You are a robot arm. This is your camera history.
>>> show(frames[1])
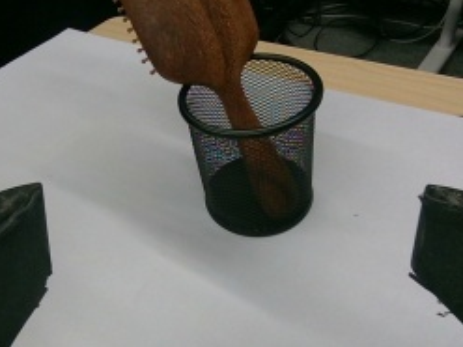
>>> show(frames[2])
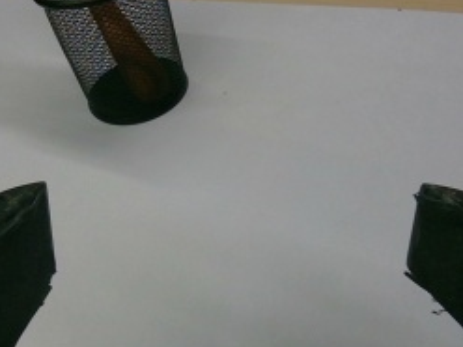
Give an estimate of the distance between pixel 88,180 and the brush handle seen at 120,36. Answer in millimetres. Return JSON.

{"estimate_mm": 96}

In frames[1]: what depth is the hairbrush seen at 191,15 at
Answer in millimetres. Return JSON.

{"estimate_mm": 249}

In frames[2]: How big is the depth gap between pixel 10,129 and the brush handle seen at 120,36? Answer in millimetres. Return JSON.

{"estimate_mm": 63}

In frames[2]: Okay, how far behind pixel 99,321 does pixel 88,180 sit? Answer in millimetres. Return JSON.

{"estimate_mm": 67}

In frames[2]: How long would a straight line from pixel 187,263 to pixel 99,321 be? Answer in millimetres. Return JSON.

{"estimate_mm": 53}

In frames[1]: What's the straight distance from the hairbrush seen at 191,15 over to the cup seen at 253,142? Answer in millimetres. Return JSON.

{"estimate_mm": 89}

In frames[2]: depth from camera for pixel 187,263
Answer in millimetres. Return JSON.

{"estimate_mm": 217}

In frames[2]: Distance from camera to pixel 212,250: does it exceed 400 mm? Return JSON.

{"estimate": false}

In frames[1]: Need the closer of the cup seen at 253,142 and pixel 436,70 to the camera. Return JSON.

{"estimate": "cup seen at 253,142"}

